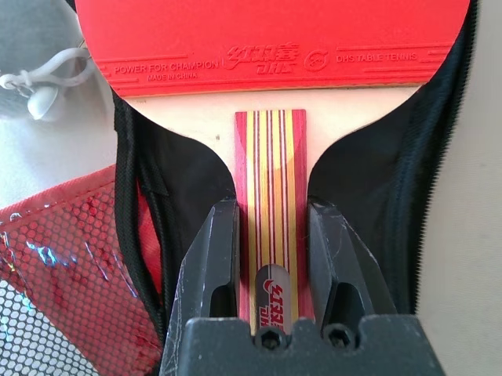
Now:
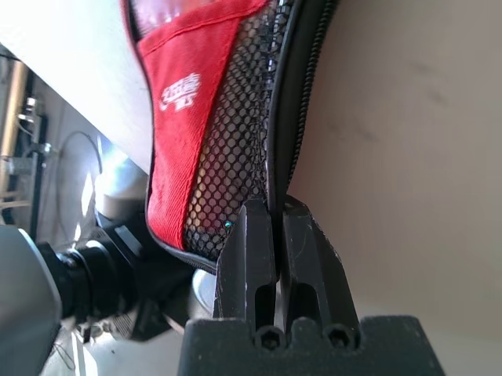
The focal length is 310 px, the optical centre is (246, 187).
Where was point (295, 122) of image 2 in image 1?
moved
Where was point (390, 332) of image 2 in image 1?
on the gripper
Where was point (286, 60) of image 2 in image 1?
moved
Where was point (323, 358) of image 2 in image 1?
on the gripper
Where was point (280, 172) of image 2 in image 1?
moved
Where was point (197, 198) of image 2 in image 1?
out of view
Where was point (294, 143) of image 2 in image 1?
moved
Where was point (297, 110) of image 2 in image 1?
moved
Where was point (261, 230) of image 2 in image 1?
on the gripper
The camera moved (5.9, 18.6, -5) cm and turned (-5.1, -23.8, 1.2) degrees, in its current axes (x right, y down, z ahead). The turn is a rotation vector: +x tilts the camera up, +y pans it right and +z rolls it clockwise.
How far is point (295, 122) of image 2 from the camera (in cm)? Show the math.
Same point in image 1: it moved, so can't triangulate
Depth by eye ≈ 11.9 cm
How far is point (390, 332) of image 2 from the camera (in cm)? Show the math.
Same point in image 1: it moves with the camera, so can't triangulate
Depth by eye ≈ 5.8 cm
